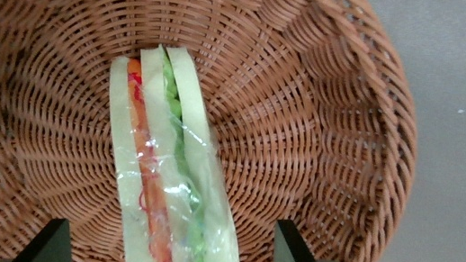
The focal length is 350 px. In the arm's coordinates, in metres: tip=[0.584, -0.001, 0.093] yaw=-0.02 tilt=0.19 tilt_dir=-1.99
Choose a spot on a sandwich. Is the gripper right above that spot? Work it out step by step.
Sandwich: at (166, 198)
Where the gripper would land: (175, 224)
Gap right in the picture ≈ -0.004 m
Gap up in the picture ≈ 0.010 m
Picture right, in the arm's axes = (cos(yaw), sin(yaw)) = (cos(-0.02), sin(-0.02)) = (1.000, -0.020)
Picture up, in the arm's axes = (-sin(yaw), cos(yaw)) = (0.020, 1.000)
Move = gap right × picture right + gap up × picture up = -0.004 × (1.000, -0.020) + 0.010 × (0.020, 1.000) = (-0.004, 0.010) m
Target = tip + move = (0.584, -0.001) + (-0.004, 0.010) = (0.580, 0.009) m
Distance to move = √((-0.004)² + 0.010²) = 0.011 m
Lined up (within 0.02 m)? 0.011 < 0.02, so yes
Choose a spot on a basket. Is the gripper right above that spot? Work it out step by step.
Basket: at (307, 71)
Where the gripper would land: (175, 224)
Gap right in the picture ≈ 0.073 m
Gap up in the picture ≈ 0.054 m
Picture right, in the arm's axes = (cos(yaw), sin(yaw)) = (cos(-0.02), sin(-0.02)) = (1.000, -0.020)
Picture up, in the arm's axes = (-sin(yaw), cos(yaw)) = (0.020, 1.000)
Move = gap right × picture right + gap up × picture up = 0.073 × (1.000, -0.020) + 0.054 × (0.020, 1.000) = (0.074, 0.053) m
Target = tip + move = (0.584, -0.001) + (0.074, 0.053) = (0.658, 0.052) m
Distance to move = √(0.074² + 0.053²) = 0.091 m
Lined up (within 0.02 m)? 0.091 ≥ 0.02, so no
